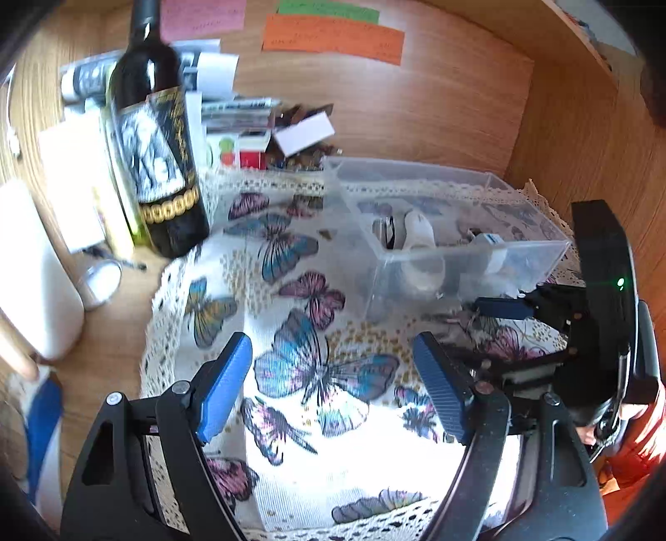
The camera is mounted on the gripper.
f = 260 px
(1) the depth at the spot at pixel (241,478)?
(A) 2 in
(B) 4 in
(C) 15 in
(D) 7 in
Solution: (B) 4 in
(2) What distance is the spot at pixel (182,321) from the camera at?
(A) 2 in
(B) 3 in
(C) 1 in
(D) 7 in
Solution: (D) 7 in
(3) Along the viewing direction, how far away is the spot at pixel (535,265)?
(A) 22 in
(B) 13 in
(C) 8 in
(D) 36 in
Solution: (C) 8 in
